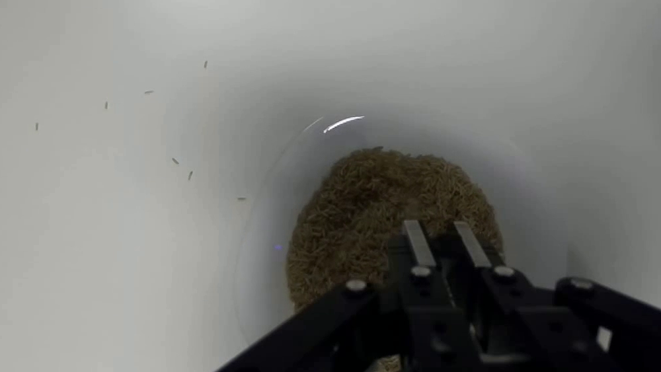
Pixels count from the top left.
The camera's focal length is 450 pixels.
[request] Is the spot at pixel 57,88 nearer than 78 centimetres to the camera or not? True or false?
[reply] true
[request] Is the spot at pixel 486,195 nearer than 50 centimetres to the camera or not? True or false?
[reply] true
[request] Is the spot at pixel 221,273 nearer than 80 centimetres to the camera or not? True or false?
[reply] true
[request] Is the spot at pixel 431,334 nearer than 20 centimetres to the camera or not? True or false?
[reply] true
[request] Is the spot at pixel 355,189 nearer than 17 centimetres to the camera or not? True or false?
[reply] false
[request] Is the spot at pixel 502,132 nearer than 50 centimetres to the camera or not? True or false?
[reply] true
